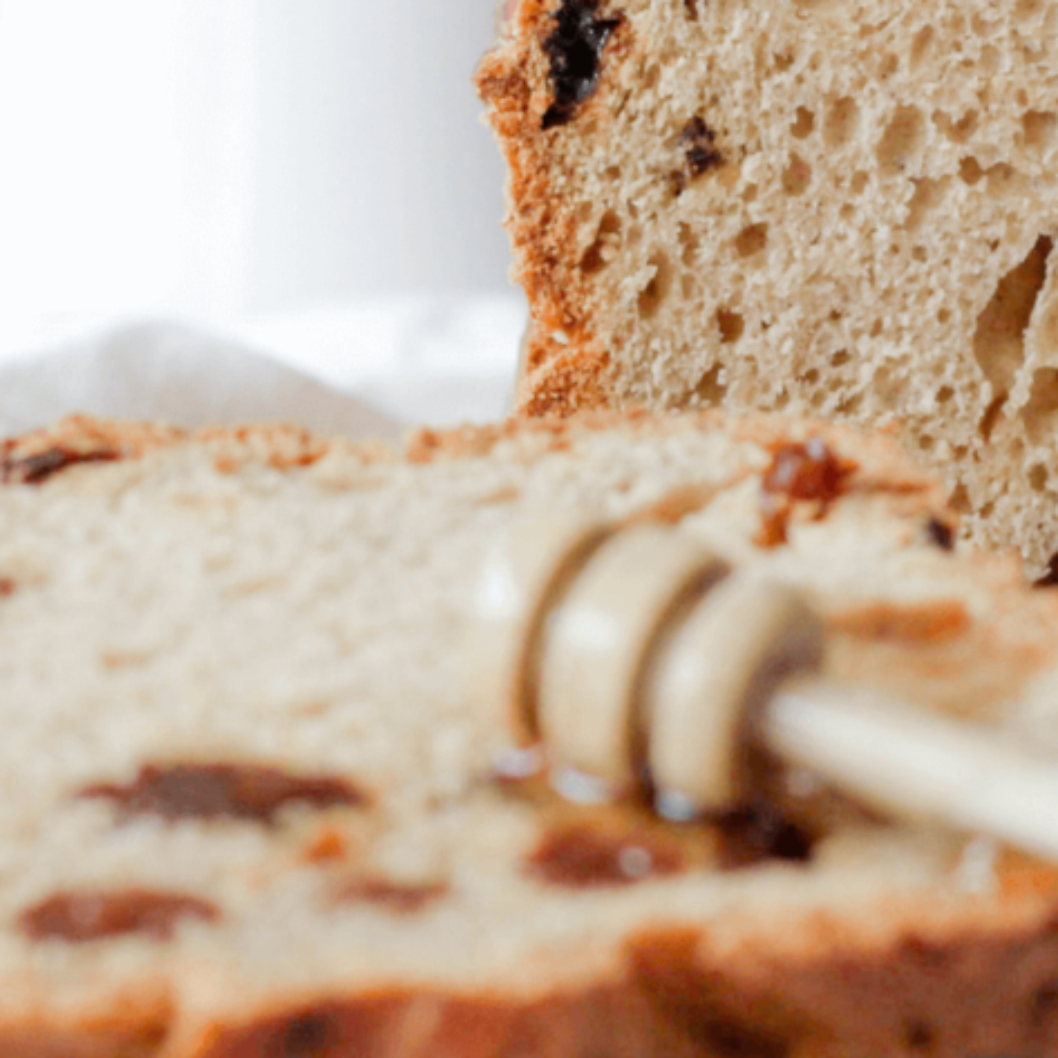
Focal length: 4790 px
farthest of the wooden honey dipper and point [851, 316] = Point [851, 316].
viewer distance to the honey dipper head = 38.4 centimetres.
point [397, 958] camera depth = 36.8 centimetres.
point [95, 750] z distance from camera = 40.2 centimetres.
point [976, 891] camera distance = 37.7 centimetres.
